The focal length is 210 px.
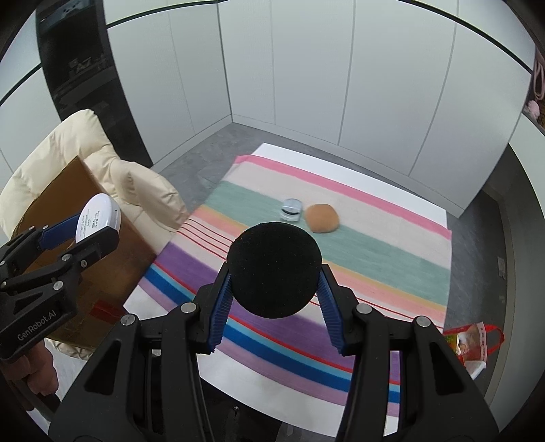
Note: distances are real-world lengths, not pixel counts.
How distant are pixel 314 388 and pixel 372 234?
30.1cm

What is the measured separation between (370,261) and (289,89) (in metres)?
1.140

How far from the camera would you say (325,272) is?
103 millimetres

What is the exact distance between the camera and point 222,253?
370 millimetres

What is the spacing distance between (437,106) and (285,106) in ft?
3.004

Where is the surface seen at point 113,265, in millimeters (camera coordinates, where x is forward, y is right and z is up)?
(276, -274, -88)

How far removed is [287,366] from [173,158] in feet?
4.630

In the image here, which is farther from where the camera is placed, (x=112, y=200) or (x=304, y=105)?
(x=304, y=105)

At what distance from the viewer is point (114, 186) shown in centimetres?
50.0

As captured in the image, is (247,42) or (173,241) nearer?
(173,241)

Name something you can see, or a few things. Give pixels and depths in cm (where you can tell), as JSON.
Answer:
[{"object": "round black compact", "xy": [274, 268], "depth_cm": 10.5}, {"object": "small clear-lidded jar", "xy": [291, 209]}, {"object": "cream padded jacket", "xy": [112, 173], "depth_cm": 47.7}, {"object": "red-handled bag", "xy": [473, 340]}, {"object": "tan sponge puff", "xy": [322, 217], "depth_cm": 39.5}]

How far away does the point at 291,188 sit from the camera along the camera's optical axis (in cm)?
46.3

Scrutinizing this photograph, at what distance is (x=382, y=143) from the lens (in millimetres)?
1004

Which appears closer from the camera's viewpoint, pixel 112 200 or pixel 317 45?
pixel 112 200

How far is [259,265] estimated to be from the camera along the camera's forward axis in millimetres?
106

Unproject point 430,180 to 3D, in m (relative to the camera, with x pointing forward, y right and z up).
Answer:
(0.935, 0.891, 0.192)

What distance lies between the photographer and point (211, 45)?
101.5 centimetres

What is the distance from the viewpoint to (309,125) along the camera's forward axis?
1.227 m
